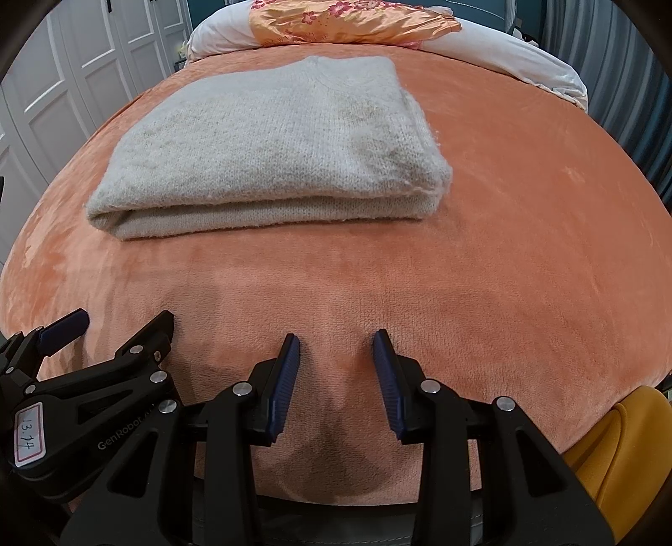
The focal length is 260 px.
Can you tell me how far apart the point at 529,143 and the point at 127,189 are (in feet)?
1.442

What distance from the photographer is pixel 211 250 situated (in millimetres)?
150

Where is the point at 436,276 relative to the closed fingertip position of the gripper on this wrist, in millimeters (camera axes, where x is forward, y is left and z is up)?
(8, -55, 34)

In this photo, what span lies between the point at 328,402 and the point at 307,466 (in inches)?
1.26

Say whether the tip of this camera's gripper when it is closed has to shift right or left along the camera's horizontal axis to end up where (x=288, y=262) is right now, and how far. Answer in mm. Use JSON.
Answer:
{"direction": "left", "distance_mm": 27}

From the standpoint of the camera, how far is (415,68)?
41.0 cm

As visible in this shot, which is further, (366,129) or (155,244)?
(155,244)

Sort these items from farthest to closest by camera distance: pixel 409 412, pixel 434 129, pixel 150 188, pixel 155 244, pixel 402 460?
pixel 434 129 → pixel 155 244 → pixel 150 188 → pixel 402 460 → pixel 409 412

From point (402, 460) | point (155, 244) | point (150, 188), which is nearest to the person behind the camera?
point (402, 460)

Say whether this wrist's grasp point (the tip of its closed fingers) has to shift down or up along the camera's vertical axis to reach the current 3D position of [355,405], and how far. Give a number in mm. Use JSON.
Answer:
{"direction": "down", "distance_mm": 22}

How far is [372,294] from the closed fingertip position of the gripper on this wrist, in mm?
31

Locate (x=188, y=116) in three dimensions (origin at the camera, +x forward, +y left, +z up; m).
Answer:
(0.132, 0.101, 0.107)

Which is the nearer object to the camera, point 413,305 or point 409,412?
point 409,412

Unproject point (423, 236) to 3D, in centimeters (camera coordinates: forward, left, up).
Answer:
(15.3, -5.5, 2.3)

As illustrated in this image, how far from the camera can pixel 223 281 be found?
13.8 cm

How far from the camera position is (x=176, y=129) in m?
0.128

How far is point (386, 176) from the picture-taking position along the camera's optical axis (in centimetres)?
11.8

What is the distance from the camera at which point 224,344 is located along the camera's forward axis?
118 millimetres

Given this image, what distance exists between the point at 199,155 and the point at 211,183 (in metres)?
0.023

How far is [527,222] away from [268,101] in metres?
0.212

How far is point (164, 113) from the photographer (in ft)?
0.449

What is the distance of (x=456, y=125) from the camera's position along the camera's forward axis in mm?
248

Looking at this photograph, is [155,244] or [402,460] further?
[155,244]

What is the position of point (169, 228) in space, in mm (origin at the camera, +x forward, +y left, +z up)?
(148, 113, 30)

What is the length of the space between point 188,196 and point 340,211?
3.56 inches

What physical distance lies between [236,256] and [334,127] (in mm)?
99

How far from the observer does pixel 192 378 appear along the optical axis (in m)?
0.108
